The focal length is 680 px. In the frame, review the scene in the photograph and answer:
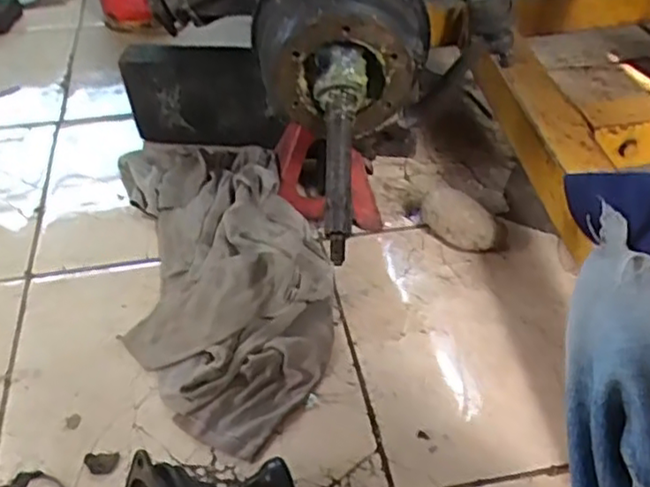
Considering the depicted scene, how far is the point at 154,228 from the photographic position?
93.7cm

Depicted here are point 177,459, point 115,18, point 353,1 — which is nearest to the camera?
point 353,1

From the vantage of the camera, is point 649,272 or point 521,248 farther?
point 521,248

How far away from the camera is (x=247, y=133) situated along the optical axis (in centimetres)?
107.1

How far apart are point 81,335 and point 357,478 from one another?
368mm

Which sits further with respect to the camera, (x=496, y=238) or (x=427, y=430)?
(x=496, y=238)

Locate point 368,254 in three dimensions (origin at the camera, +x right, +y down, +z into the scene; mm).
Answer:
(60, 15, 933)

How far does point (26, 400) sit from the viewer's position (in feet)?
2.45

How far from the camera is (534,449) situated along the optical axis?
2.356 ft

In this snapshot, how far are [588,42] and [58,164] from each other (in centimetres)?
87.6

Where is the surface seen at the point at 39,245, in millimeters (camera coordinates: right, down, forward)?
(-378, 3, 901)

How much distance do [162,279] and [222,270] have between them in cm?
10.5

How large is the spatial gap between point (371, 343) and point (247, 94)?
0.44m

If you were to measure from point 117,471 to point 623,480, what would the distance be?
0.52 meters

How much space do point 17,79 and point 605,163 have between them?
96.5cm

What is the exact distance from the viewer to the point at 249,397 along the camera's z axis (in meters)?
0.75

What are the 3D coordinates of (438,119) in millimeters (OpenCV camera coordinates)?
(177, -193, 1059)

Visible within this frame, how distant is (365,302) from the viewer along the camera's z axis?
0.87m

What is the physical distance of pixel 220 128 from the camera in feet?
3.50

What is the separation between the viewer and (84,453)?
704 millimetres

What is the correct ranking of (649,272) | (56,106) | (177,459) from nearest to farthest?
(649,272) < (177,459) < (56,106)

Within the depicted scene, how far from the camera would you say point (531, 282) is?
893mm

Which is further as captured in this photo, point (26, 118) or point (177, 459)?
point (26, 118)
